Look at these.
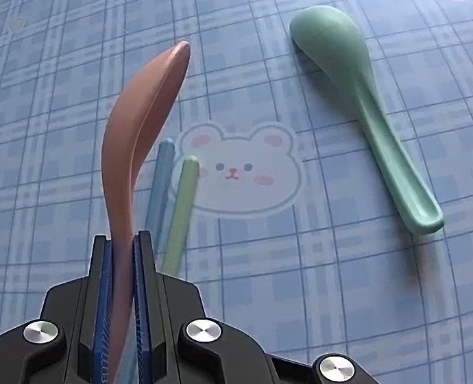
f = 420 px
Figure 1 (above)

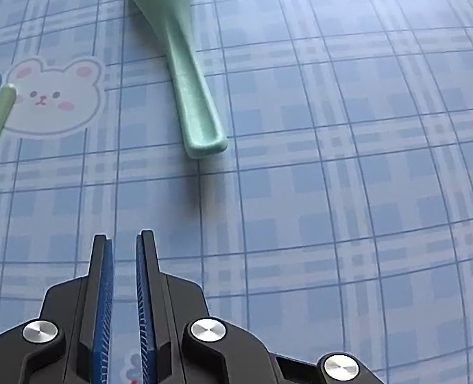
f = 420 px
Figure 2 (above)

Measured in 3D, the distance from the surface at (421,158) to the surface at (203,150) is 94 mm.
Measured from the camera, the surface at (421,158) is 171 mm away.
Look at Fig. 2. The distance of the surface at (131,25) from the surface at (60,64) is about 44 mm.
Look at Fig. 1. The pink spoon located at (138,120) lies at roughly 121 mm from the camera.
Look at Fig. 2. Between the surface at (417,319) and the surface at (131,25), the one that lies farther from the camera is the surface at (131,25).
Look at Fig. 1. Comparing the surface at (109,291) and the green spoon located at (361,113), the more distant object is the green spoon located at (361,113).
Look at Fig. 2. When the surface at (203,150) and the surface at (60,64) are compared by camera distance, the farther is the surface at (60,64).
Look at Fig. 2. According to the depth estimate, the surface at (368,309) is 149 mm from the camera.
